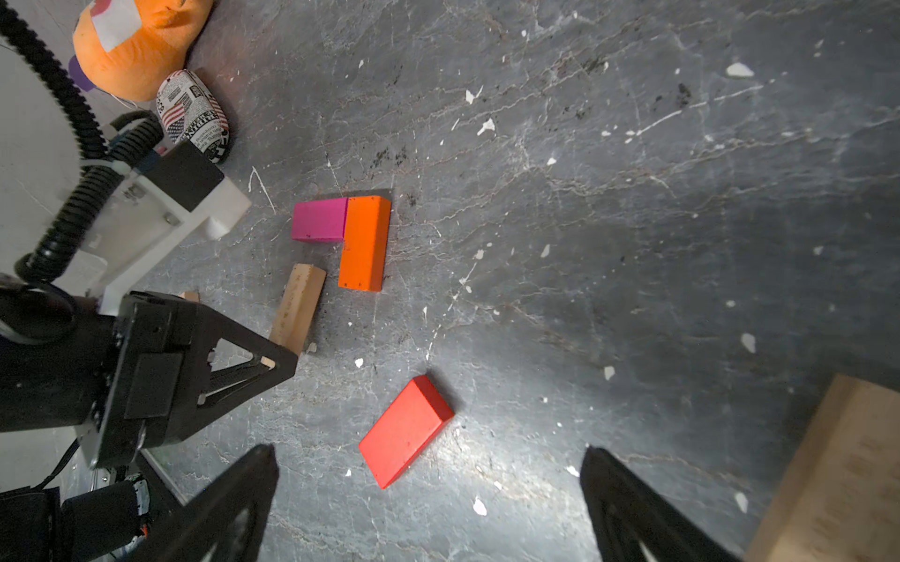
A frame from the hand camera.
> Quick one: the red brick near <406, 430> or the orange brick near <364, 243>, which is farther out from the camera?
The orange brick.
> Can I get the width of the red brick near <406, 430> in mm?
~31 millimetres.
> Work out how long the red brick near <406, 430> is. Use mm.
~66 millimetres.
> How far is the orange brick near <364, 243> from the red brick near <406, 430> in mm?
~113 millimetres.
